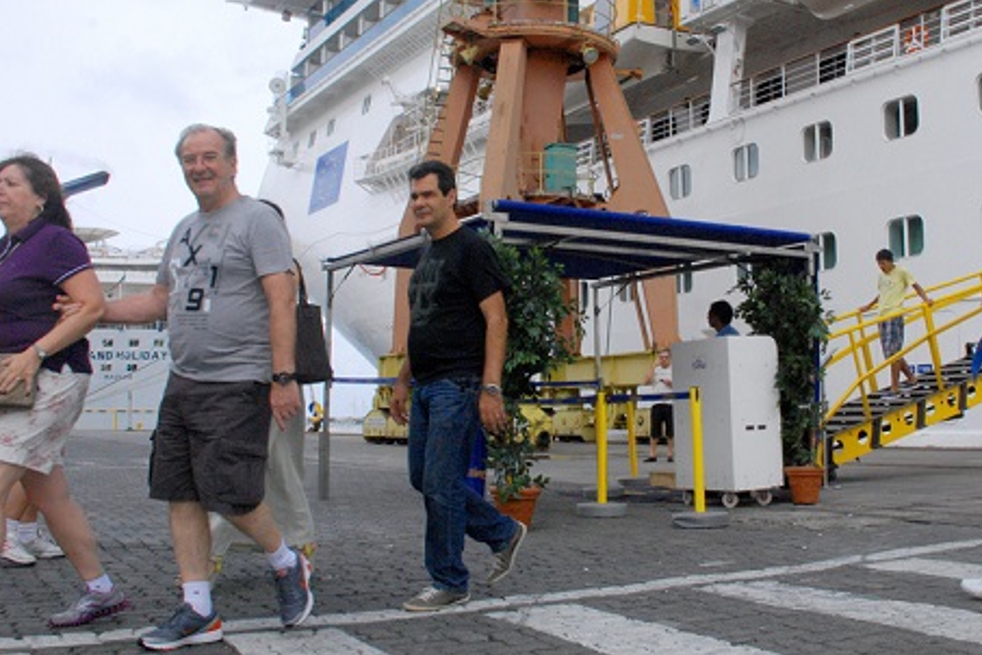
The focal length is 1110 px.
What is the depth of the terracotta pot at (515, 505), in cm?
777.7
